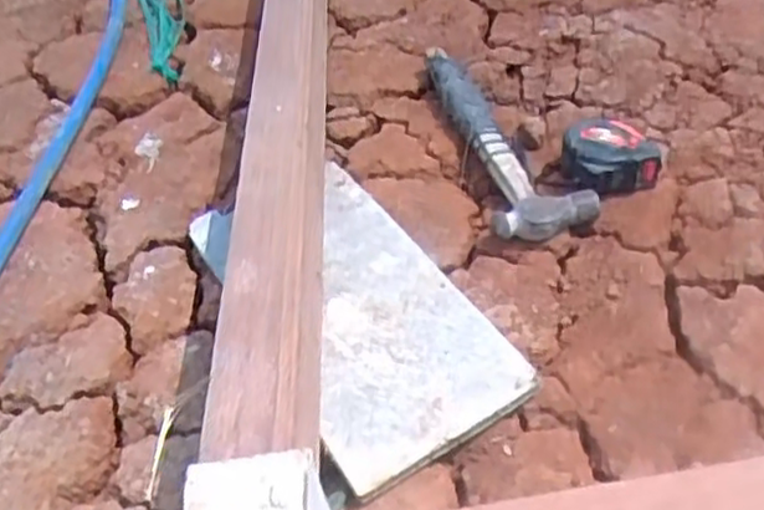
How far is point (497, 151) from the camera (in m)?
0.838
